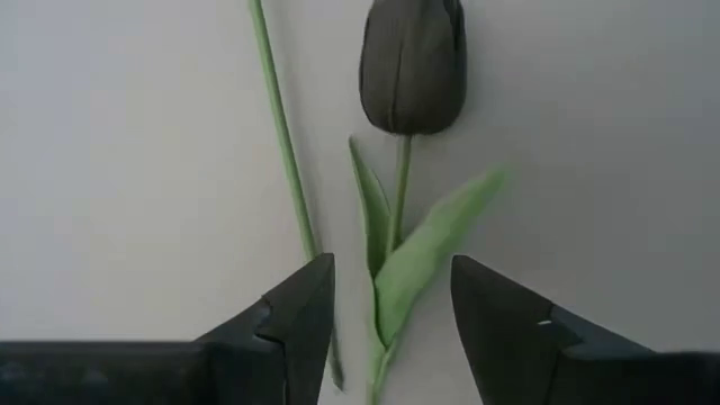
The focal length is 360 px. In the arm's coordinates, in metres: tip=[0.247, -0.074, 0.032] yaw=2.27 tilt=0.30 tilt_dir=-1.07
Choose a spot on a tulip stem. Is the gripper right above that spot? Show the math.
Tulip stem: at (406, 144)
Spot straight below the gripper: (413, 230)
Error right in the image: about -0.007 m
Error up in the image: about 0.031 m
Image right, in the arm's axes = (cos(yaw), sin(yaw)) = (cos(2.27), sin(2.27)) = (-0.644, 0.765)
Image up, in the arm's axes = (-sin(yaw), cos(yaw)) = (-0.765, -0.644)
Move = error right * image right + error up * image up = -0.007 * (-0.644, 0.765) + 0.031 * (-0.765, -0.644) = (-0.019, -0.025) m
Goal = tip + move = (0.247, -0.074) + (-0.019, -0.025) = (0.228, -0.099) m
Length of the move = sqrt((-0.019)^2 + (-0.025)^2) = 0.031 m
Lined up (within 0.02 m)? 0.031 >= 0.02, so no
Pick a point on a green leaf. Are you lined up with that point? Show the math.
Green leaf: at (374, 201)
Spot straight below the gripper: (413, 230)
Error right in the image: about -0.019 m
Error up in the image: about 0.007 m
Image right, in the arm's axes = (cos(yaw), sin(yaw)) = (cos(2.27), sin(2.27)) = (-0.644, 0.765)
Image up, in the arm's axes = (-sin(yaw), cos(yaw)) = (-0.765, -0.644)
Move = error right * image right + error up * image up = -0.019 * (-0.644, 0.765) + 0.007 * (-0.765, -0.644) = (0.007, -0.019) m
Goal = tip + move = (0.247, -0.074) + (0.007, -0.019) = (0.254, -0.093) m
Length of the move = sqrt(0.007^2 + (-0.019)^2) = 0.02025 m
Lined up (within 0.02 m)? 0.02025 >= 0.02, so no
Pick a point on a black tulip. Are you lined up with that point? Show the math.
Black tulip: at (413, 61)
Spot straight below the gripper: (413, 230)
Error right in the image: about -0.002 m
Error up in the image: about 0.059 m
Image right, in the arm's axes = (cos(yaw), sin(yaw)) = (cos(2.27), sin(2.27)) = (-0.644, 0.765)
Image up, in the arm's axes = (-sin(yaw), cos(yaw)) = (-0.765, -0.644)
Move = error right * image right + error up * image up = -0.002 * (-0.644, 0.765) + 0.059 * (-0.765, -0.644) = (-0.044, -0.040) m
Goal = tip + move = (0.247, -0.074) + (-0.044, -0.040) = (0.203, -0.114) m
Length of the move = sqrt((-0.044)^2 + (-0.040)^2) = 0.059 m
Lined up (within 0.02 m)? 0.059 >= 0.02, so no
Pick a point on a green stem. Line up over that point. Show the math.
Green stem: at (268, 50)
Spot straight below the gripper: (413, 230)
Error right in the image: about -0.067 m
Error up in the image: about 0.067 m
Image right, in the arm's axes = (cos(yaw), sin(yaw)) = (cos(2.27), sin(2.27)) = (-0.644, 0.765)
Image up, in the arm's axes = (-sin(yaw), cos(yaw)) = (-0.765, -0.644)
Move = error right * image right + error up * image up = -0.067 * (-0.644, 0.765) + 0.067 * (-0.765, -0.644) = (-0.008, -0.094) m
Goal = tip + move = (0.247, -0.074) + (-0.008, -0.094) = (0.239, -0.168) m
Length of the move = sqrt((-0.008)^2 + (-0.094)^2) = 0.094 m
Lined up before the move (within 0.02 m)? 0.094 >= 0.02, so no
